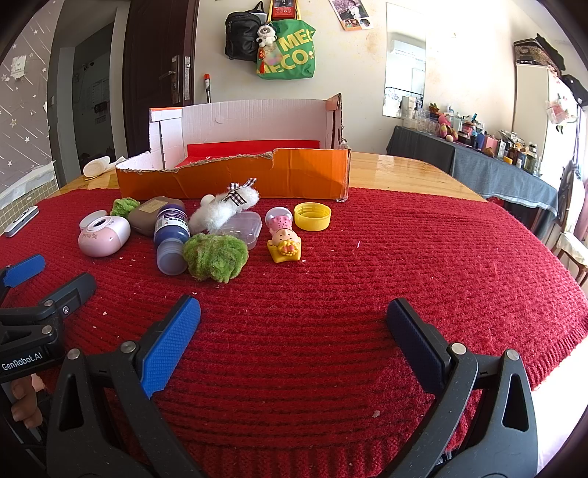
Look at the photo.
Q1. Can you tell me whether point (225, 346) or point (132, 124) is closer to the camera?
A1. Point (225, 346)

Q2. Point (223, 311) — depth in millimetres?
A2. 109 mm

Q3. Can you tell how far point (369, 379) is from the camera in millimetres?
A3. 77 mm

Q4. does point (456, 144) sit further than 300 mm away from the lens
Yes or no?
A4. Yes

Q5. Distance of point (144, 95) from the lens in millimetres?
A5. 946 mm

